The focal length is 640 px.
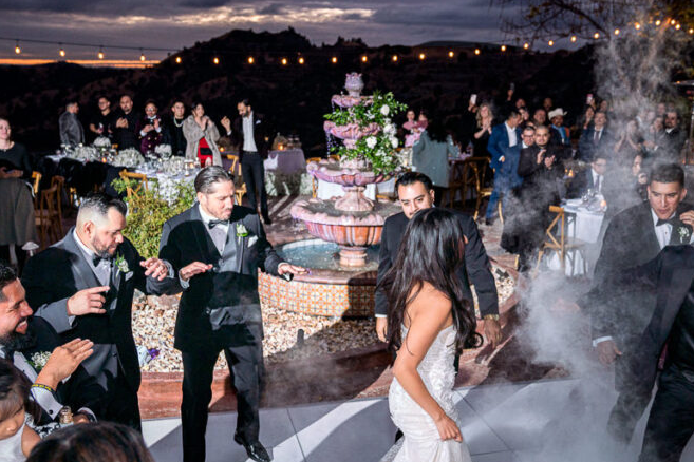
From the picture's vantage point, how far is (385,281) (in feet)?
13.0

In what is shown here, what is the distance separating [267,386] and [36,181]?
5447mm

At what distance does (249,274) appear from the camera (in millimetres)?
4057

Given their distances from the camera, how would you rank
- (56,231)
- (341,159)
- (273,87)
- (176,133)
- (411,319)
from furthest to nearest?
(273,87)
(176,133)
(56,231)
(341,159)
(411,319)

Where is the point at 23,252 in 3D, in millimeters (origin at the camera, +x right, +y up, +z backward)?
(-3960, -277, -8119)

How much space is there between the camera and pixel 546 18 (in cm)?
1481

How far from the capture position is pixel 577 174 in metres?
8.70

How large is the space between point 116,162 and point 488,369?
687 centimetres

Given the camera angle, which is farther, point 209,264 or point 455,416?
point 209,264

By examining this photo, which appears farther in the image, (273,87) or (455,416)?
(273,87)

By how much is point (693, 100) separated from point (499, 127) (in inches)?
203

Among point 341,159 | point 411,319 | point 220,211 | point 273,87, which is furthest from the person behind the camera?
point 273,87

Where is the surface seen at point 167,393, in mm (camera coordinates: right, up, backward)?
(-1361, -1244, -4913)

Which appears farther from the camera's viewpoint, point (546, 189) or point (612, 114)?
point (612, 114)

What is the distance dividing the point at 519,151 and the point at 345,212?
2.80 metres

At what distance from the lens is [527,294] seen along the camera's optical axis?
734cm

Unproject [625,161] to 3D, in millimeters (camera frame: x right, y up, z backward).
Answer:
(3991, 986, -9090)

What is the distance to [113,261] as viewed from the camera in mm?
3413

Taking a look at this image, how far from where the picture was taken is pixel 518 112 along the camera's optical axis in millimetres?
10443

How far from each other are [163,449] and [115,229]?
177cm

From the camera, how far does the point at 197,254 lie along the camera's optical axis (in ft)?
13.0

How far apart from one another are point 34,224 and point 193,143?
3760 mm

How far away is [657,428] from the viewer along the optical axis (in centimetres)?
337
